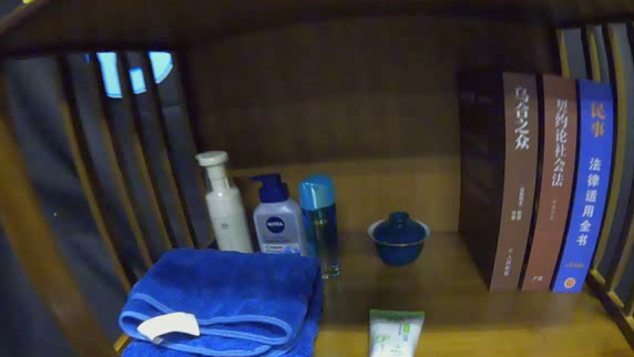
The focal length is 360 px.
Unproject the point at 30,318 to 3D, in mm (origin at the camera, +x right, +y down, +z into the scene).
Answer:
(-1033, 494, 904)

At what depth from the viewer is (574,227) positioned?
0.308 metres

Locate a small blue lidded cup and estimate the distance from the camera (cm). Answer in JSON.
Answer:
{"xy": [399, 238], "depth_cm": 41.6}

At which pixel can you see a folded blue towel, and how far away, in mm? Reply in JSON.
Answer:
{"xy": [225, 319], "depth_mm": 275}

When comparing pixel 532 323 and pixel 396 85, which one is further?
pixel 396 85

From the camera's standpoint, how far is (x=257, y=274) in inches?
13.38

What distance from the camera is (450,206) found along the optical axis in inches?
20.05

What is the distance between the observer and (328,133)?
0.507m

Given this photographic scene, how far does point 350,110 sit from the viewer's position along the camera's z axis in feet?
1.613

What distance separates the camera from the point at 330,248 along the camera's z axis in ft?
1.369

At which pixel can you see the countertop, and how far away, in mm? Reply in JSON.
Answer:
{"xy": [503, 348], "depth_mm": 265}

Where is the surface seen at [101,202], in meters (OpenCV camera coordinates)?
(-0.212, 0.016, 0.316)

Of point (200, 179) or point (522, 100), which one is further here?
point (200, 179)

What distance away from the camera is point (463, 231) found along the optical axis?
1.607 ft

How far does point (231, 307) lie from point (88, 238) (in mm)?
979

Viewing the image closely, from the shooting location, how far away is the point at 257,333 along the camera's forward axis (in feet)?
0.886

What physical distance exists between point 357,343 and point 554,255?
0.792ft

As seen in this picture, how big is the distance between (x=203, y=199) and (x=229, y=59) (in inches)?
9.44

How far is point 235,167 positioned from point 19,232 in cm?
35.5

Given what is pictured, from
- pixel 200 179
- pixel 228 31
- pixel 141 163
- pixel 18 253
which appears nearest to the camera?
pixel 18 253
